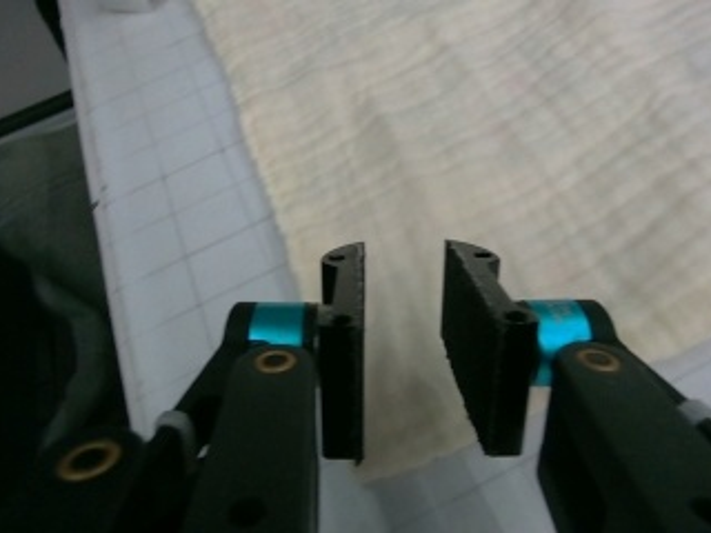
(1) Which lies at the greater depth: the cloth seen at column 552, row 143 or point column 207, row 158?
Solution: Point column 207, row 158, it's more distant.
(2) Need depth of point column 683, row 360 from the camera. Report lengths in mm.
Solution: Point column 683, row 360 sits about 114 mm away.
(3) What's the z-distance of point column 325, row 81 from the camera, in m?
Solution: Estimated at 0.188 m.
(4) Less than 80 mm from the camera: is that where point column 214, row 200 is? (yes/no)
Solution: no
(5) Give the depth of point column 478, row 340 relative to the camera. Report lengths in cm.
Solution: Depth: 7.9 cm.
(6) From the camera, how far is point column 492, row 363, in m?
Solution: It's about 0.074 m away.
